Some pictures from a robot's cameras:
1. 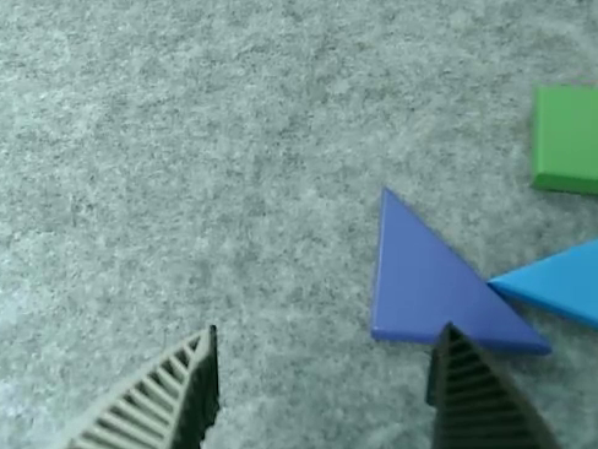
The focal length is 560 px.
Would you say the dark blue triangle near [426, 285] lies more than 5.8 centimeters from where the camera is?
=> yep
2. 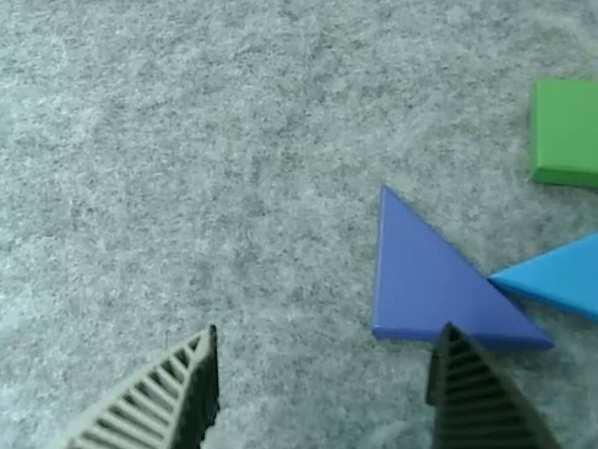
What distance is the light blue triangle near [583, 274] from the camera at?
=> 13.8 centimeters
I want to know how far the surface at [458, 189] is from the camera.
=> 16.4 centimeters
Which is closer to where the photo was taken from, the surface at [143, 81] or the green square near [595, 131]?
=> the green square near [595, 131]
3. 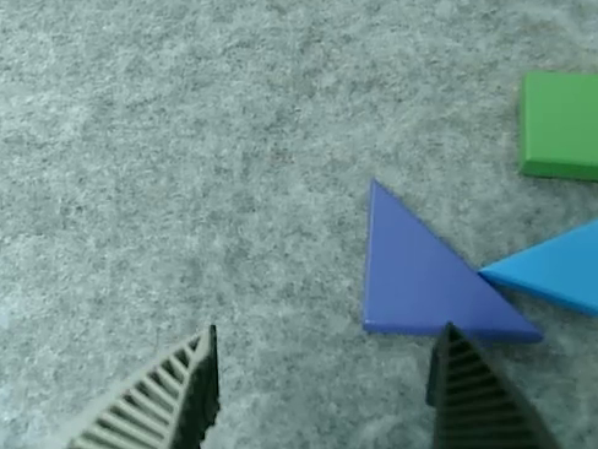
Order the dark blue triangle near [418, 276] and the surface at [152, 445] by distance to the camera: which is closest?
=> the surface at [152, 445]
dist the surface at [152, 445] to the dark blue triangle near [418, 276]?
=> 8.1 centimeters
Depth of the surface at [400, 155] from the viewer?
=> 16.7 centimeters
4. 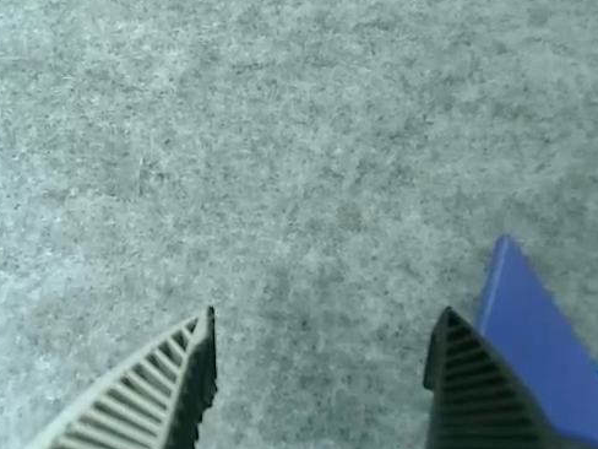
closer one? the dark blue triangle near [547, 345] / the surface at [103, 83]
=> the dark blue triangle near [547, 345]
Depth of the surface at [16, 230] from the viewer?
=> 16.3 centimeters
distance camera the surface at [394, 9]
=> 17.7 centimeters
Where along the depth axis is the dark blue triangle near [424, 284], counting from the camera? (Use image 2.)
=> 14.1 centimeters
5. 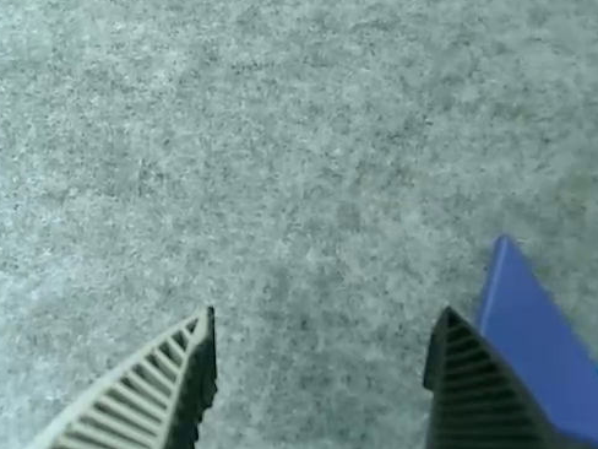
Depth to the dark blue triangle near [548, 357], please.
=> 13.4 centimeters
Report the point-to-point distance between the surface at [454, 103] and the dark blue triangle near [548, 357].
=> 7.5 centimeters
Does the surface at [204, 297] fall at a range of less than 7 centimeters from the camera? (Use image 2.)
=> nope
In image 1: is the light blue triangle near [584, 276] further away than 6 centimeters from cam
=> yep
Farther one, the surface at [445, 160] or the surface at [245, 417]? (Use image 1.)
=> the surface at [445, 160]
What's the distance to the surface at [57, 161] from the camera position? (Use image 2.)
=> 18.6 centimeters
